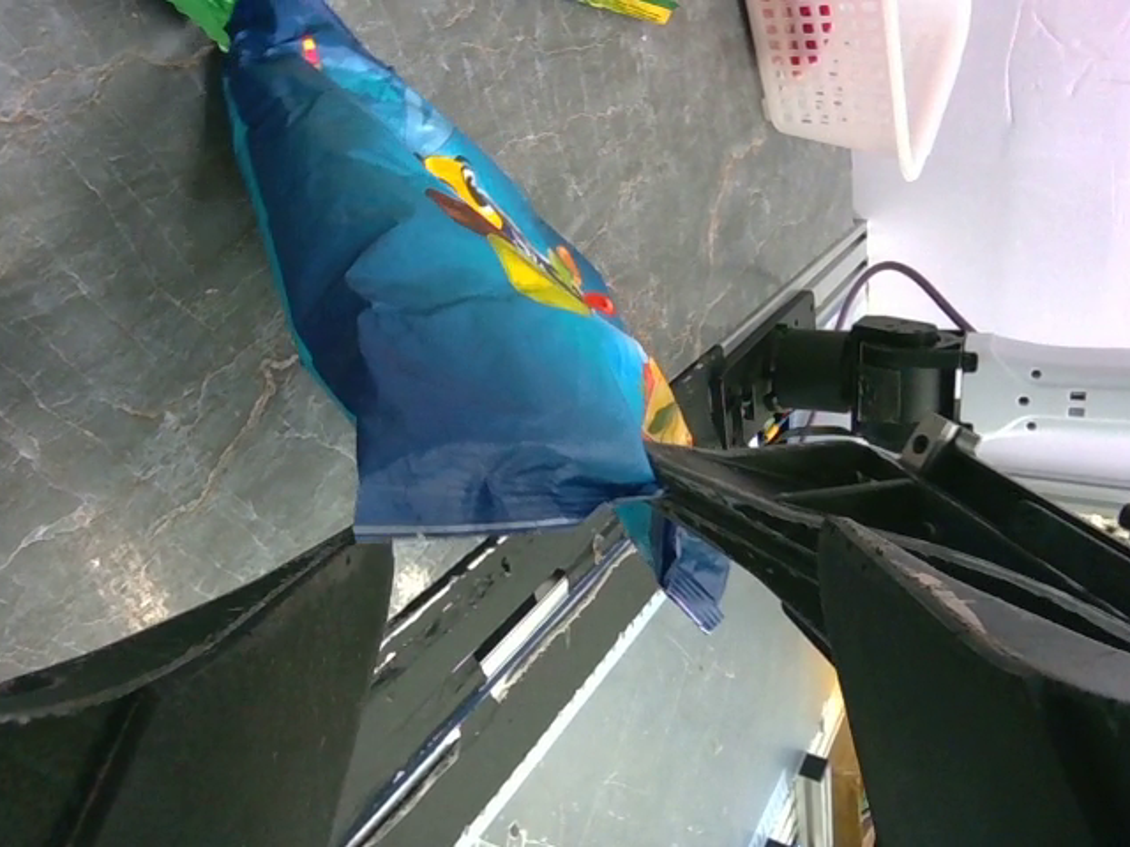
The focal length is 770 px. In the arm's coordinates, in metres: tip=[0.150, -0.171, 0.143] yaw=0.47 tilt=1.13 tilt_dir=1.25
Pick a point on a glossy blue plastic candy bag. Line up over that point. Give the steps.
Glossy blue plastic candy bag: pixel (498, 387)
Going straight down, the gripper lands at: (512, 504)
Offset right in the image ≈ 0.004 m
Offset up in the image ≈ 0.024 m
Image right, in the arm's axes = (cos(yaw), sin(yaw)) = (cos(0.47), sin(0.47)) = (0.892, 0.453)
Image up, in the arm's axes = (-sin(yaw), cos(yaw)) = (-0.453, 0.892)
Move = offset right × image right + offset up × image up = 0.004 × (0.892, 0.453) + 0.024 × (-0.453, 0.892) = (-0.007, 0.023) m
Goal = tip + move = (0.150, -0.171) + (-0.007, 0.023) = (0.143, -0.148) m
Distance to move = √((-0.007)² + 0.023²) = 0.024 m
Lined up before the move (within 0.02 m)? 0.024 ≥ 0.02, so no
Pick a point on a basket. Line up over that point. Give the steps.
Basket: pixel (857, 60)
Going straight down, the gripper lands at: (512, 504)
Offset right in the image ≈ 0.389 m
Offset up in the image ≈ 0.179 m
Image right, in the arm's axes = (cos(yaw), sin(yaw)) = (cos(0.47), sin(0.47)) = (0.892, 0.453)
Image up, in the arm's axes = (-sin(yaw), cos(yaw)) = (-0.453, 0.892)
Move = offset right × image right + offset up × image up = 0.389 × (0.892, 0.453) + 0.179 × (-0.453, 0.892) = (0.266, 0.336) m
Goal = tip + move = (0.150, -0.171) + (0.266, 0.336) = (0.416, 0.165) m
Distance to move = √(0.266² + 0.336²) = 0.429 m
Lined up before the move (within 0.02 m)? 0.429 ≥ 0.02, so no
